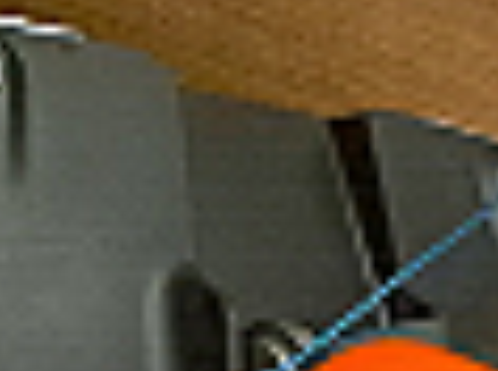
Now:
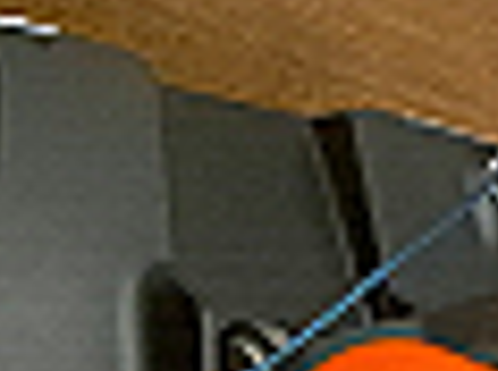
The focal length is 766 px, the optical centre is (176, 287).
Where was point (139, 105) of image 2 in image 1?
[162, 109]
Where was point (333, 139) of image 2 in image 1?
[350, 139]
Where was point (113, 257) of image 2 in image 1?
[139, 258]
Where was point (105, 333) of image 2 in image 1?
[132, 333]
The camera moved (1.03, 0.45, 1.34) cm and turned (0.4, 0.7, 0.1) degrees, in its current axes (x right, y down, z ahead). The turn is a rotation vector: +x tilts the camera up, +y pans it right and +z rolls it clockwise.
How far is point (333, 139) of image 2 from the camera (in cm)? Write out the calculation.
In image 1: (350, 139)
Lens distortion: small
Without the rotation = (350, 139) rotated by (-0.4, -0.7, -0.1) degrees = (340, 145)
Disparity in x = 340 − 333 = 7 px, too small to triangulate
Depth ≈ 70.1 cm
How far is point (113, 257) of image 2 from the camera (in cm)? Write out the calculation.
In image 1: (139, 258)
Lens distortion: small
Without the rotation = (139, 258) rotated by (-0.4, -0.7, -0.1) degrees = (130, 263)
Disparity in x = 130 − 113 = 17 px
Pixels from centre = 130 − 176 = -46 px
Depth = (focal length × move right − pixels from centre × move ahead) ÷ disparity = (766 × 1.03 − (-46) × 1.34) ÷ 17 = (788.98 − (-61.64)) ÷ 17 = 850.62 ÷ 17 = 50.0 cm
